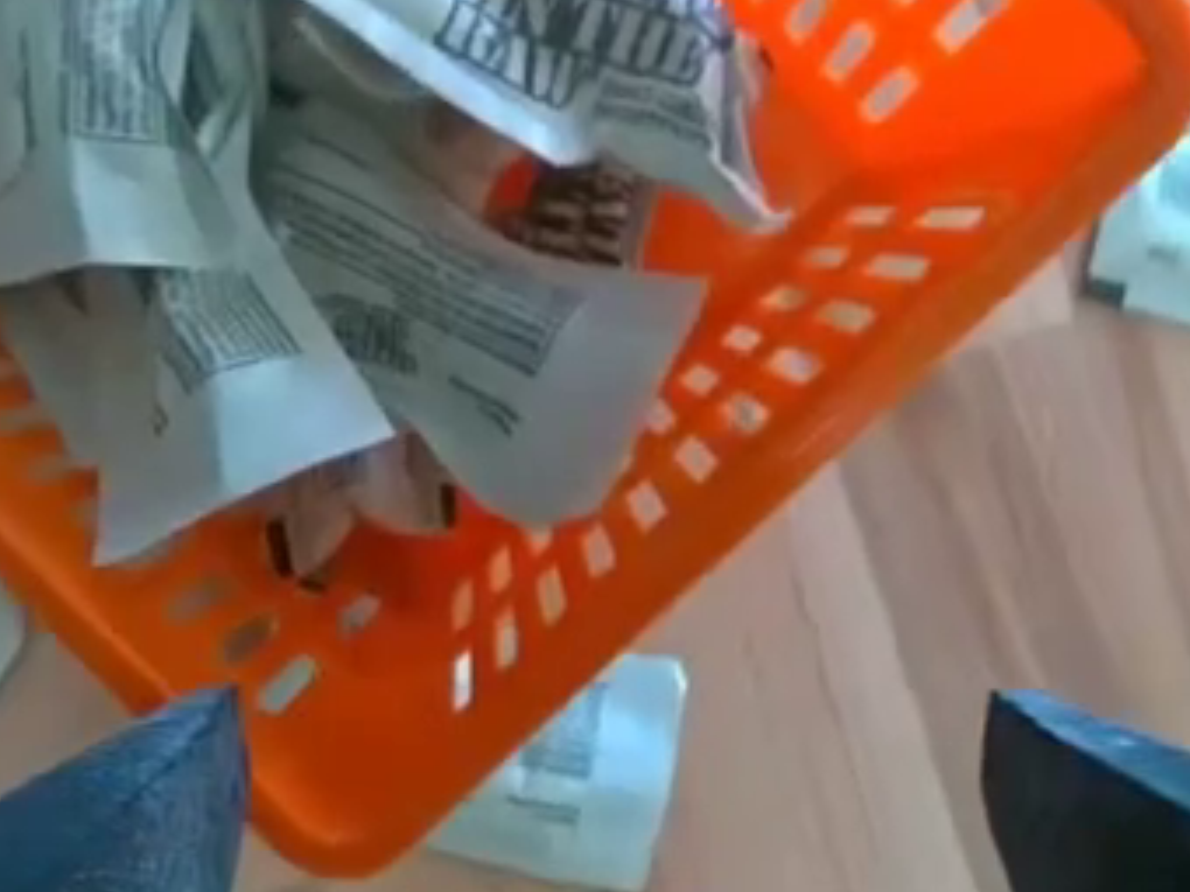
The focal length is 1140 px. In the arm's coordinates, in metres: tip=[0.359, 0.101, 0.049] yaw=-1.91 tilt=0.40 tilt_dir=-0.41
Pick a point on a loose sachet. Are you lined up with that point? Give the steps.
Loose sachet: at (575, 764)
Going straight down, the gripper lands at: (584, 684)
Offset right in the picture ≈ -0.001 m
Offset up in the picture ≈ -0.012 m
Picture right, in the arm's axes = (cos(yaw), sin(yaw)) = (cos(-1.91), sin(-1.91)) = (-0.333, -0.943)
Picture up, in the arm's axes = (-sin(yaw), cos(yaw)) = (0.943, -0.333)
Move = offset right × picture right + offset up × picture up = -0.001 × (-0.333, -0.943) + (-0.012) × (0.943, -0.333) = (-0.011, 0.005) m
New position = tip + move = (0.359, 0.101) + (-0.011, 0.005) = (0.348, 0.106) m
Distance to move = √((-0.011)² + 0.005²) = 0.012 m
Lined up (within 0.02 m)? 0.012 < 0.02, so yes
